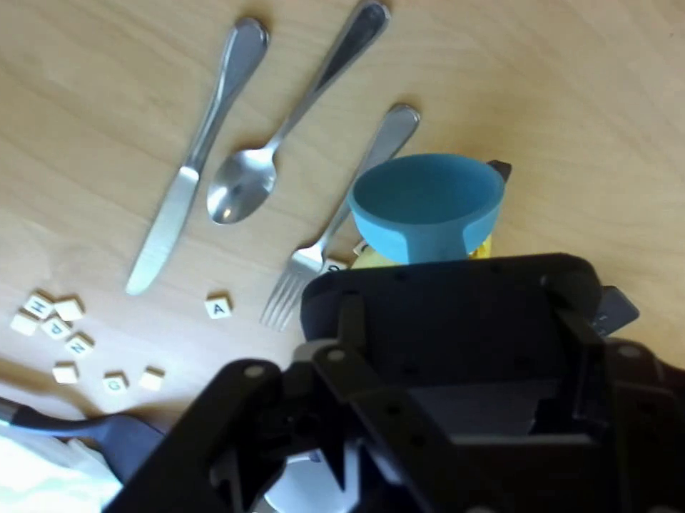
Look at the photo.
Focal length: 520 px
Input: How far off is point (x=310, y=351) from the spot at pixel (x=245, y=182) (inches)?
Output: 11 inches
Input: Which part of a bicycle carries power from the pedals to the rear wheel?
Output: The chain, on most bicycles
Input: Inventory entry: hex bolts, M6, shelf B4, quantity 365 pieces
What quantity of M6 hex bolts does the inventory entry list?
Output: The entry lists 365 pieces.
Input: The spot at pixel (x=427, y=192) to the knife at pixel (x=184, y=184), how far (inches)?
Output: 10 inches
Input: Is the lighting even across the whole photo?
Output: No, the bottom left corner is very bright while the gripper is in deep shadow.
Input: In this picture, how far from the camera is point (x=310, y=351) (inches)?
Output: 5 inches
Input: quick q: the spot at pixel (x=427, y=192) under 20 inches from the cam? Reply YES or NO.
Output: YES
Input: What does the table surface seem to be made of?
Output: Light-coloured wood
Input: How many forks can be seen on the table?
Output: There is one fork.
